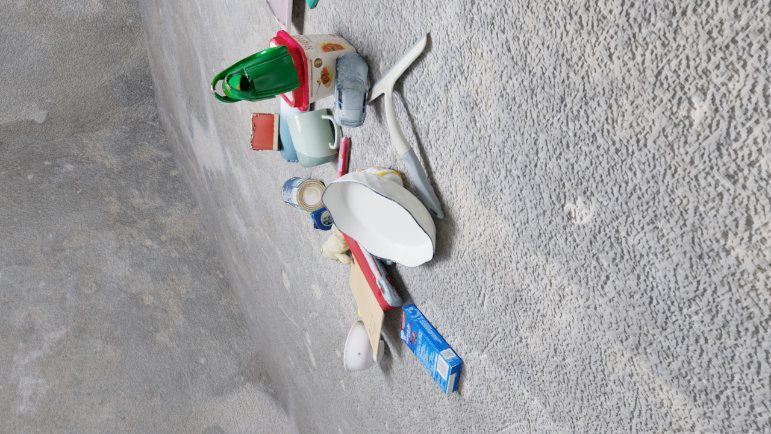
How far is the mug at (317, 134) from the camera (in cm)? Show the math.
Endpoints: (310, 111), (324, 163)
Physical size ~ 10.9 cm
Size in the image = sqrt((324 - 310)**2 + (163 - 111)**2) = 54 px
Focal length ~ 550 px
Distance = focal length * physical size / size in the image = 550 * 10.9 / 54 = 111.0 cm
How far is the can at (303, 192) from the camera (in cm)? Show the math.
Endpoints: (281, 190), (323, 190)
Physical size ~ 9.9 cm
Size in the image = 323 - 281 = 42 px
Distance = focal length * physical size / size in the image = 550 * 9.9 / 42 = 129.6 cm
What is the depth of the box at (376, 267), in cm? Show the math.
Endpoints: (344, 234), (387, 310)
Physical size ~ 17.0 cm
Size in the image = sqrt((387 - 344)**2 + (310 - 234)**2) = 87 px
Distance = focal length * physical size / size in the image = 550 * 17.0 / 87 = 107.5 cm
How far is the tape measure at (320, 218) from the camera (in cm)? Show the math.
Endpoints: (317, 209), (326, 230)
Physical size ~ 5.1 cm
Size in the image = sqrt((326 - 317)**2 + (230 - 209)**2) = 23 px
Distance = focal length * physical size / size in the image = 550 * 5.1 / 23 = 122.0 cm
